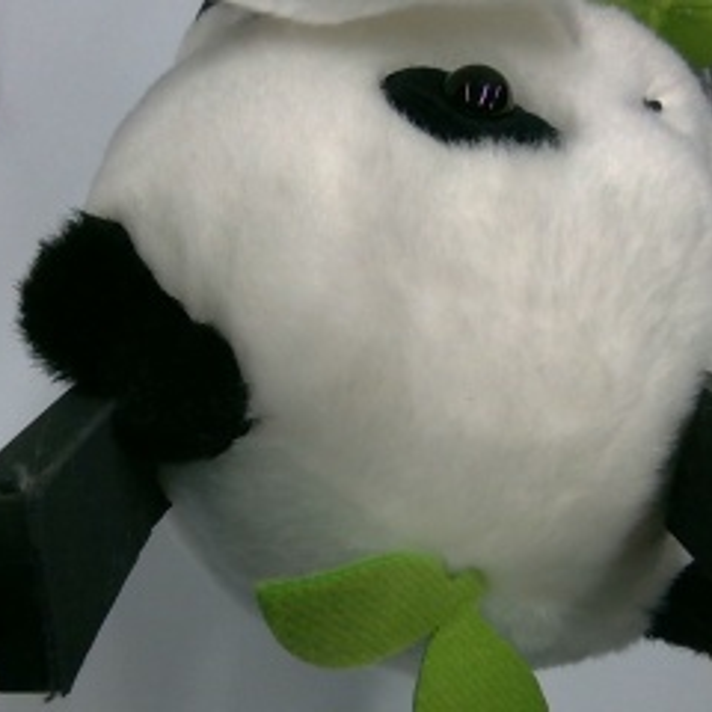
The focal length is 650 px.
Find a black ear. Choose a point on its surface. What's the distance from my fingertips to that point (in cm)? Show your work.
Where the fingertips would meet: at (404, 399), depth ≈ 11.4 cm
Black ear: at (117, 336), depth ≈ 8.2 cm
Ahead = object depth - fingertip depth = 8.2 - 11.4 = -3.2 cm
Right of the fingertips ≈ -3.9 cm
Down from the fingertips ≈ -1.0 cm
Total distance = √(ahead² + right² + down²) = √((-3.2)² + (-3.9)² + (-1.0)²) = 5.1 cm
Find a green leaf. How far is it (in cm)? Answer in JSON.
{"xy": [390, 615], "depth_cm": 7.9}
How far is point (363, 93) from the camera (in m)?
0.078
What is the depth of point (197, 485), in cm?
8.9
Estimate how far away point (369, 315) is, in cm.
7.4
